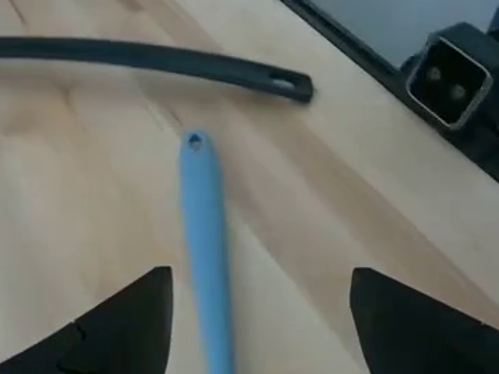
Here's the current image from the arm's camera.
How far away is the handle seen at 202,237 from the hand's fingertips?
A. 9 cm
B. 13 cm

B

